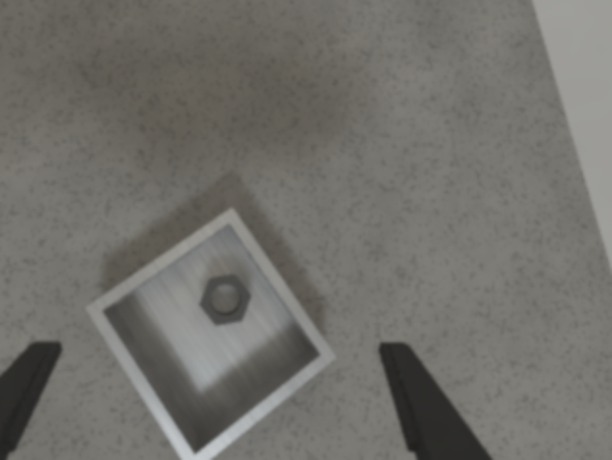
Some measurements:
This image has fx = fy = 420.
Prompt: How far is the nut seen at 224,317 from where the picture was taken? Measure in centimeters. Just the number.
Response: 23.2

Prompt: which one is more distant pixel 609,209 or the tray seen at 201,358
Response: pixel 609,209

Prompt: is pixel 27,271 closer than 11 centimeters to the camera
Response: no

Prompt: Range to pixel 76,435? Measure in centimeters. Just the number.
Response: 22.7

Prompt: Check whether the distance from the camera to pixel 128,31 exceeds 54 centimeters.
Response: no

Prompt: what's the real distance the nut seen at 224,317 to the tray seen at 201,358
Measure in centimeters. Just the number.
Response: 3.0

